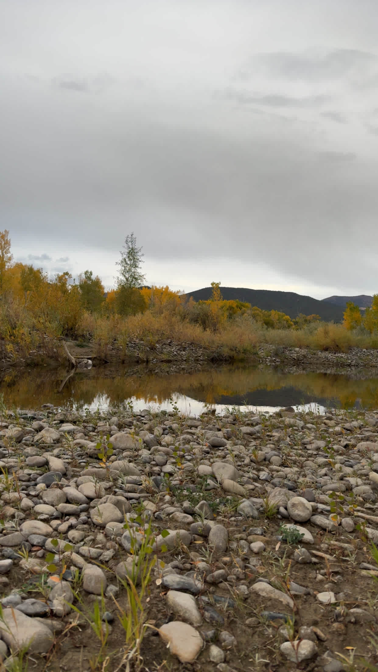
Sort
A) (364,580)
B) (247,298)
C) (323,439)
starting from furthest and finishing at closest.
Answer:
(247,298) → (323,439) → (364,580)

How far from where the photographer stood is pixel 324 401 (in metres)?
9.48

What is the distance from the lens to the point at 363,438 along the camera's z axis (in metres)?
5.25

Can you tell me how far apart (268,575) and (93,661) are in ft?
3.39

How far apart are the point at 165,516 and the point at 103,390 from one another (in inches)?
277

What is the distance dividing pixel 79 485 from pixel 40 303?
13381mm

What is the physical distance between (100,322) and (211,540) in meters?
15.1

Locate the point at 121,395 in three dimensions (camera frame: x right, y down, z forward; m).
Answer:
(-1.46, 1.30, 8.94)

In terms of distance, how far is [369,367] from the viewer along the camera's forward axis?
21938 millimetres

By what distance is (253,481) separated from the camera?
357 centimetres

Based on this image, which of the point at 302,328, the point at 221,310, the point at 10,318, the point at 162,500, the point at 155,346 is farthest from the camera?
the point at 302,328

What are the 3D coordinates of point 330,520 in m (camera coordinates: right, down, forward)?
(0.96, 1.25, 2.77)

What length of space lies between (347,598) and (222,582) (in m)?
0.60

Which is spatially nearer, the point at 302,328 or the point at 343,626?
the point at 343,626

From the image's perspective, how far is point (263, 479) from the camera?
11.8 ft

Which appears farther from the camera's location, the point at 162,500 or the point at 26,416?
the point at 26,416

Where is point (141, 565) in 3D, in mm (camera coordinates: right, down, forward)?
(-243, 1169, 2094)

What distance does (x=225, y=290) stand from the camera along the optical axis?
7844 cm

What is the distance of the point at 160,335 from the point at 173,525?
55.2 ft

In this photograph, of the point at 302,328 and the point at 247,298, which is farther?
the point at 247,298

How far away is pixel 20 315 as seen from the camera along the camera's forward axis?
14188 millimetres

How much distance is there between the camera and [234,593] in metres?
2.01

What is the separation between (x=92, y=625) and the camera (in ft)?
5.11
